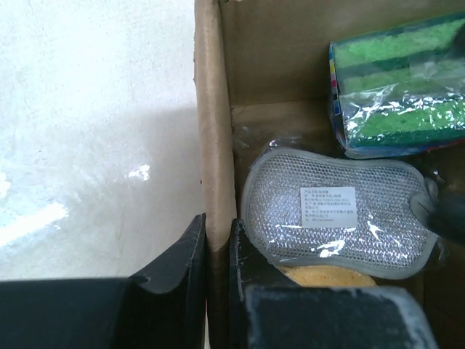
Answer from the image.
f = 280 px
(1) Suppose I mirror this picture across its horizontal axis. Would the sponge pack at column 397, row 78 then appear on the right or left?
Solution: Right.
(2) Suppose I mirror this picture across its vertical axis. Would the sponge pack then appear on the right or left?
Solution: Left.
